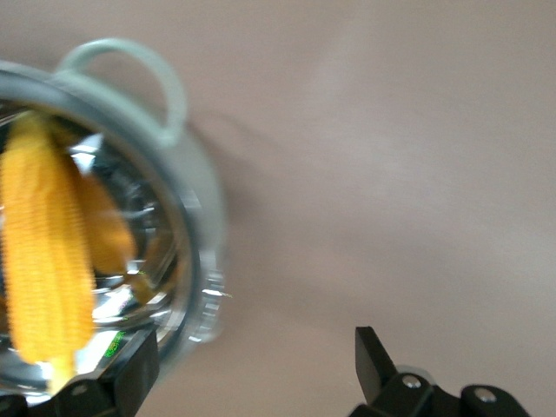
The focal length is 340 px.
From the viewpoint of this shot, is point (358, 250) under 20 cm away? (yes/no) No
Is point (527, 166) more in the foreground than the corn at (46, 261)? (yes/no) No
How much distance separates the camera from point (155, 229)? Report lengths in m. 0.285 m
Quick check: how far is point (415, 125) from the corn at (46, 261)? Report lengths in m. 0.352 m
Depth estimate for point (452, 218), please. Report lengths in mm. 376 mm
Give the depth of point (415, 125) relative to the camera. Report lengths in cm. 34.3 cm
